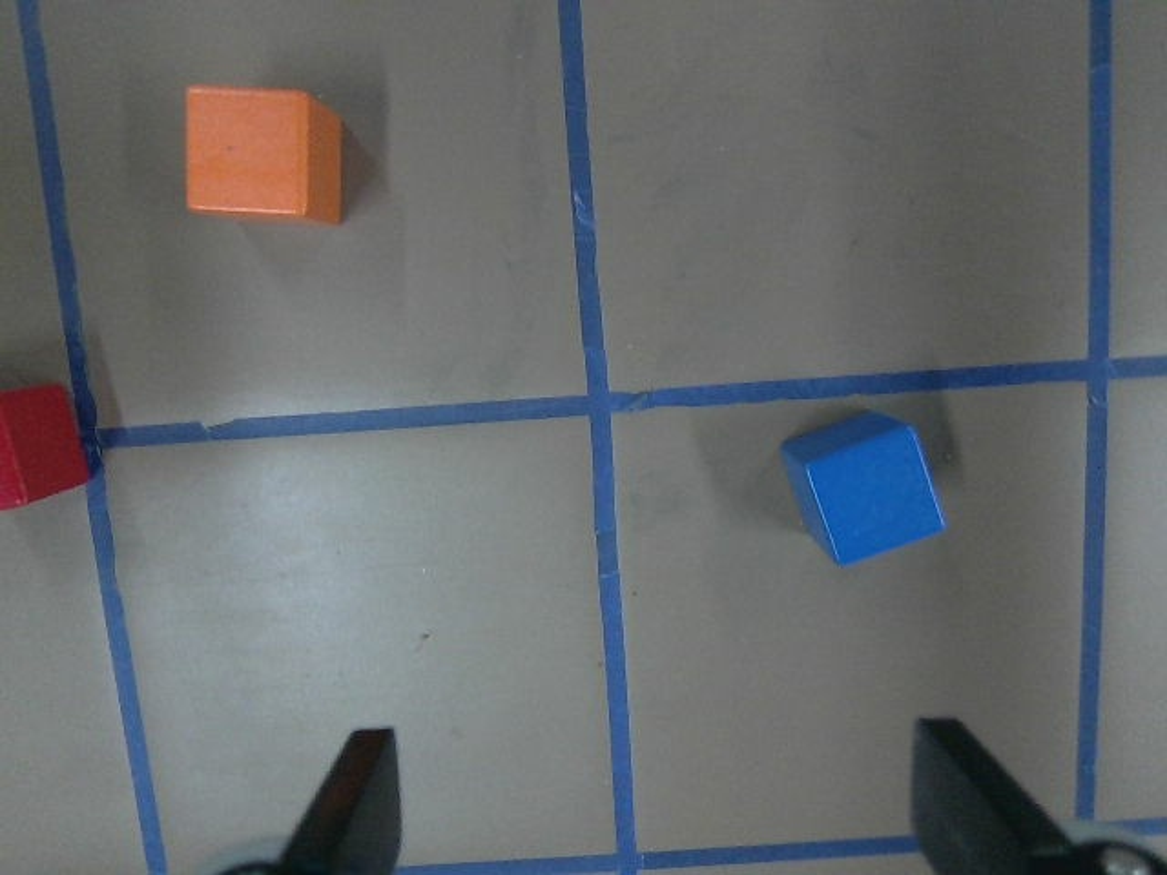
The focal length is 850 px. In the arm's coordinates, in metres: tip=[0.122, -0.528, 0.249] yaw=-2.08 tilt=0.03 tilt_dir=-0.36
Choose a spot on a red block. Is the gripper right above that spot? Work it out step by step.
Red block: pixel (42, 456)
Where the gripper would land: (616, 515)
Error right in the picture ≈ -0.255 m
Error up in the picture ≈ 0.038 m
Picture right, in the arm's axes = (cos(yaw), sin(yaw)) = (cos(-2.08), sin(-2.08)) = (-0.487, -0.873)
Picture up, in the arm's axes = (-sin(yaw), cos(yaw)) = (0.873, -0.487)
Move = error right × picture right + error up × picture up = -0.255 × (-0.487, -0.873) + 0.038 × (0.873, -0.487) = (0.157, 0.204) m
Goal = tip + move = (0.122, -0.528) + (0.157, 0.204) = (0.279, -0.324) m
Distance to move = √(0.157² + 0.204²) = 0.257 m
Lined up (within 0.02 m)? 0.257 ≥ 0.02, so no
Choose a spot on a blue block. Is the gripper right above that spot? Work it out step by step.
Blue block: pixel (857, 473)
Where the gripper would land: (616, 515)
Error right in the picture ≈ 0.100 m
Error up in the picture ≈ 0.025 m
Picture right, in the arm's axes = (cos(yaw), sin(yaw)) = (cos(-2.08), sin(-2.08)) = (-0.487, -0.873)
Picture up, in the arm's axes = (-sin(yaw), cos(yaw)) = (0.873, -0.487)
Move = error right × picture right + error up × picture up = 0.100 × (-0.487, -0.873) + 0.025 × (0.873, -0.487) = (-0.027, -0.099) m
Goal = tip + move = (0.122, -0.528) + (-0.027, -0.099) = (0.095, -0.627) m
Distance to move = √((-0.027)² + (-0.099)²) = 0.103 m
Lined up (within 0.02 m)? 0.103 ≥ 0.02, so no
